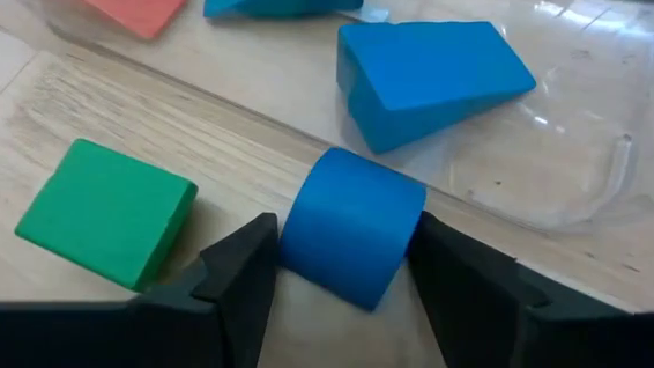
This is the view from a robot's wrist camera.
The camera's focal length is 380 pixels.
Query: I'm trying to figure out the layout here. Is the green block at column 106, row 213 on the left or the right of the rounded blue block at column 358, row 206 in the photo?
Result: Left
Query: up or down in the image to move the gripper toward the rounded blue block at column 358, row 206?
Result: Up
